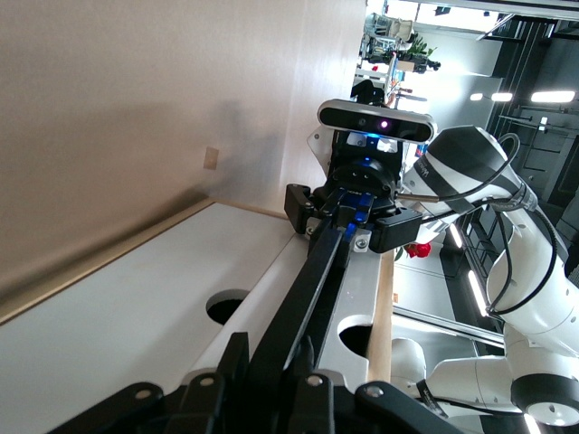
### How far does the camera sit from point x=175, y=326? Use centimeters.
about 19.8 cm

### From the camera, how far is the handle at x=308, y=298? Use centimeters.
about 17.7 cm

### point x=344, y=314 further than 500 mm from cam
no

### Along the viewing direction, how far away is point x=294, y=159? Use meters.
about 0.734 m

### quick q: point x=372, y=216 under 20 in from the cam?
yes

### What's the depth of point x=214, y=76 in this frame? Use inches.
about 13.5 in

